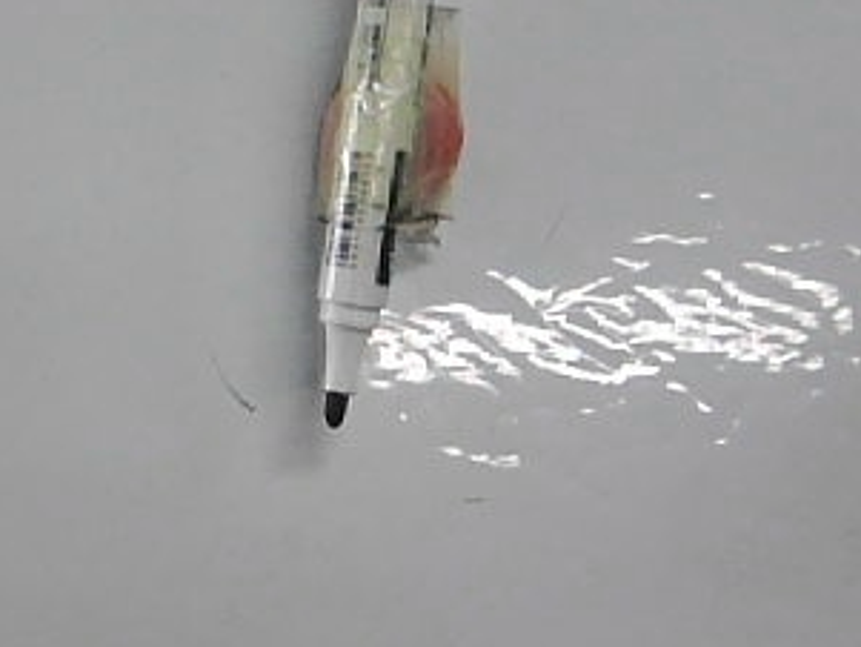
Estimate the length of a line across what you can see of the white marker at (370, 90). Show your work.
Real size ≈ 1.6 cm
Endpoints: (339, 86), (418, 97)
Size in pixels = √((418 − 339)² + (97 − 86)²) = 80 px
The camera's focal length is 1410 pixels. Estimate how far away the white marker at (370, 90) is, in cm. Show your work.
Depth = focal length × real size / size in pixels = 1410 × 1.6 / 80 = 28.2 cm
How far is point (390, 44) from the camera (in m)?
0.283
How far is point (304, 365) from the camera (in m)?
0.308
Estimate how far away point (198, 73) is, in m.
0.306
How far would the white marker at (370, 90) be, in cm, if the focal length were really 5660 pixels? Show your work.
Depth = focal length × real size / size in pixels = 5660 × 1.6 / 80 = 113.2 cm
